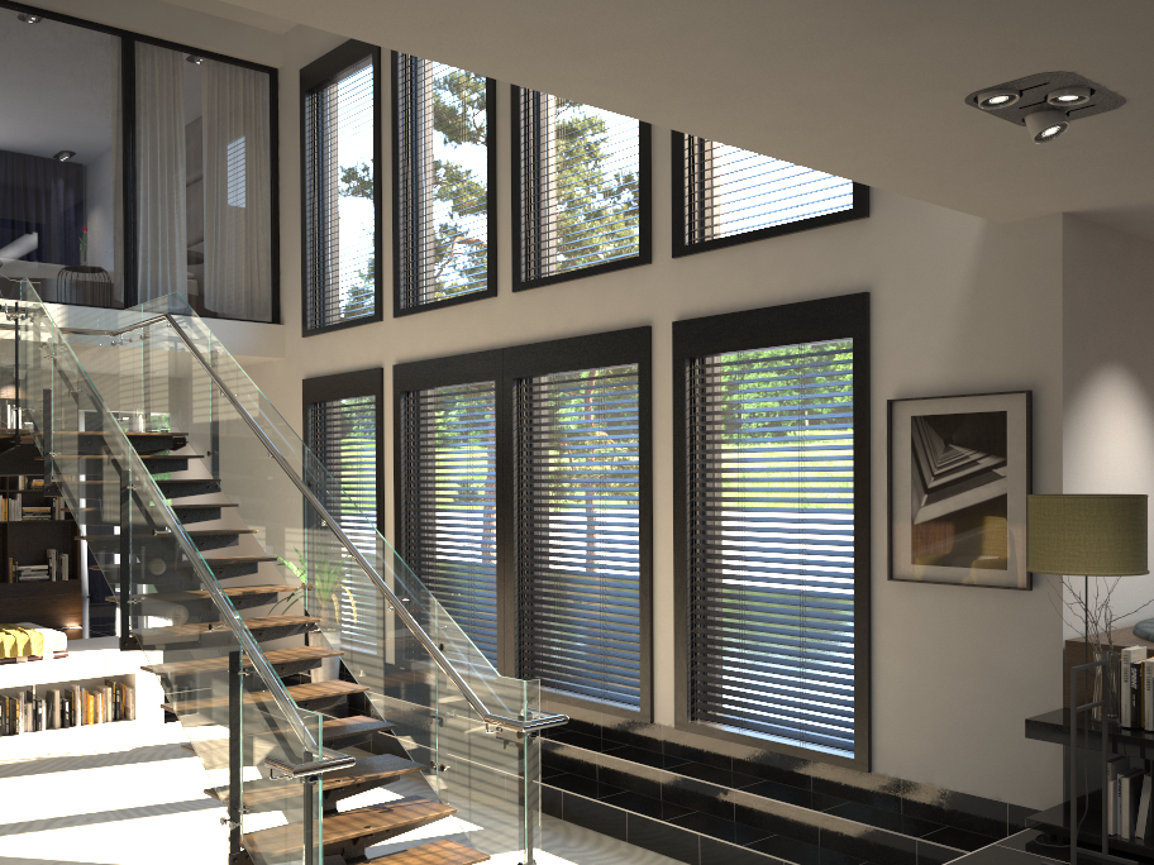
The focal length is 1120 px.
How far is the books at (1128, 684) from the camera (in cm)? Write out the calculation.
Opposite edges: (1135, 645), (1125, 728)
True size ≈ 34.2 cm
Apparent size = √((1135 − 1125)² + (728 − 645)²) = 84 px
Distance = focal length × true size ÷ apparent size = 1120 × 34.2 ÷ 84 = 456.0 cm
